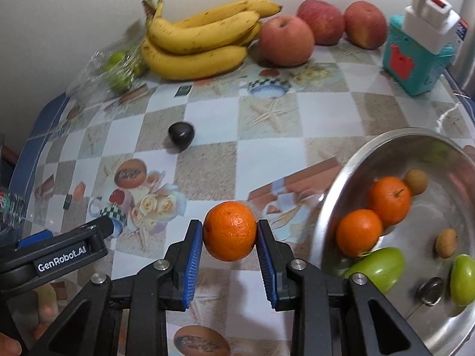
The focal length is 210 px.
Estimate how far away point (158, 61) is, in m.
0.266
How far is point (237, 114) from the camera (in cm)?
22.5
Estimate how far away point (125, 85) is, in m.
0.304
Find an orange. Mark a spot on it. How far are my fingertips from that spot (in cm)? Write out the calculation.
Where the fingertips would meet: at (228, 229), depth: about 12.9 cm
Orange: at (230, 223), depth: about 11.1 cm
Forward = object depth - fingertip depth = 11.1 - 12.9 = -1.8 cm
Right of the fingertips: about 0.1 cm
Down from the fingertips: about -0.9 cm
Straight-line distance = sqrt(forward^2 + right^2 + down^2) = sqrt((-1.8)^2 + 0.1^2 + (-0.9)^2) = 2.0 cm
